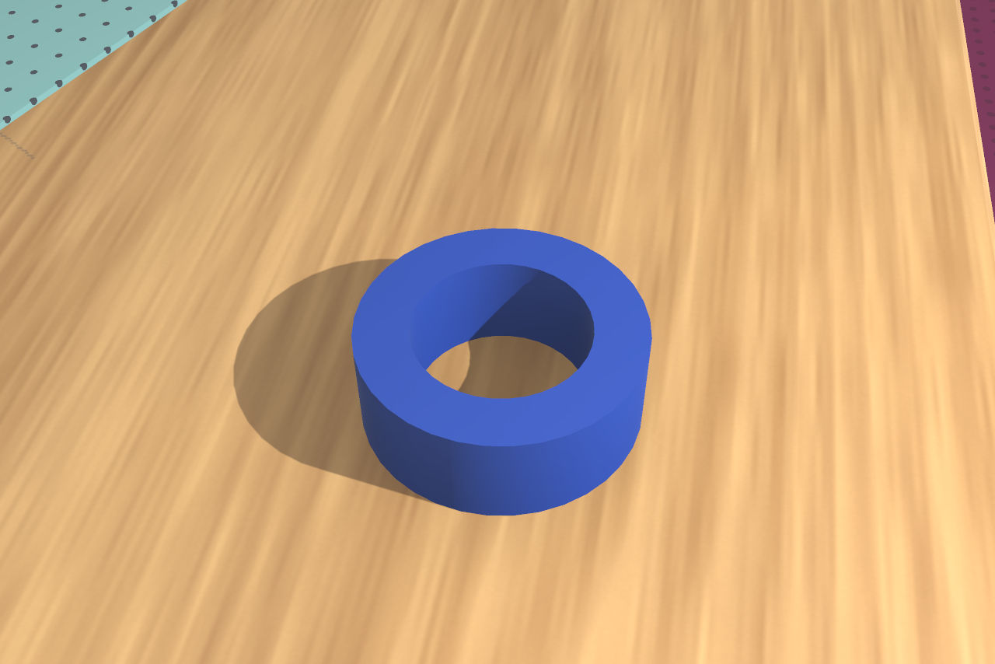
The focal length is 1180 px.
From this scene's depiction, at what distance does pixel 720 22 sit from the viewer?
303 mm

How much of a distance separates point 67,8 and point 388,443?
17.7 cm

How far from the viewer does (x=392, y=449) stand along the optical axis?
198 mm

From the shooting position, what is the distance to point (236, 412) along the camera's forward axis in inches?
8.45

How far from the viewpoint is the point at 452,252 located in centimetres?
21.6

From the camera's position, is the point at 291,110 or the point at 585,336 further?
the point at 291,110

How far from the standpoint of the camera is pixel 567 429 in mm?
187

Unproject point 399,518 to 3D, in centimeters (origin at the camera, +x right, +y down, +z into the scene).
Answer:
(-1.6, 3.1, 19.9)

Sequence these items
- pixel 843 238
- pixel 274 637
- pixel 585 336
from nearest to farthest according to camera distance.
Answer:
pixel 274 637
pixel 585 336
pixel 843 238

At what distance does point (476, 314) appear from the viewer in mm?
222

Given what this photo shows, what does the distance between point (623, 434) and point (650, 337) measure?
0.056 feet

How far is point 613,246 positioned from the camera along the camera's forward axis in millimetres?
245

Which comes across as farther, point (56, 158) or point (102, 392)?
point (56, 158)

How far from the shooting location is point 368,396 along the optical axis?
195mm

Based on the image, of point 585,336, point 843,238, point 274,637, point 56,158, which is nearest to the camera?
point 274,637

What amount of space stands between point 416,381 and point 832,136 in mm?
129

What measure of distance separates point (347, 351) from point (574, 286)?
47 millimetres

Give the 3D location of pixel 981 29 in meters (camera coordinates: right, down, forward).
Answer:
(0.604, -0.378, 1.466)

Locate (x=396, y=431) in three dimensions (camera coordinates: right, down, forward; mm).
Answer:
(-17, 16, 193)

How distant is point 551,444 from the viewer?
18.7 cm

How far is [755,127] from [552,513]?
119mm

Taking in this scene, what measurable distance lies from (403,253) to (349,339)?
26 mm

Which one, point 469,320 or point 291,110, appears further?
point 291,110
